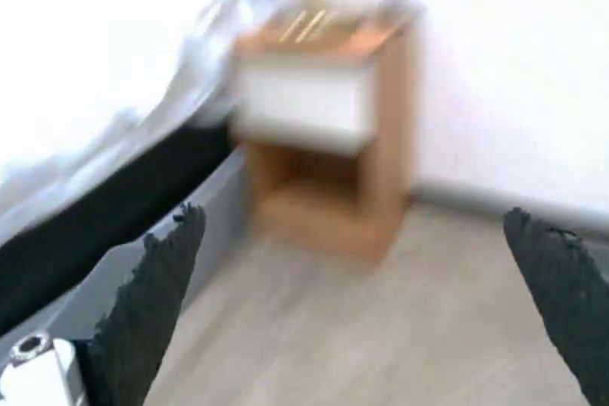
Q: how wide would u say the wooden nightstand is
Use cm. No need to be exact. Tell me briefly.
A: The wooden nightstand is roughly 53 cm across.
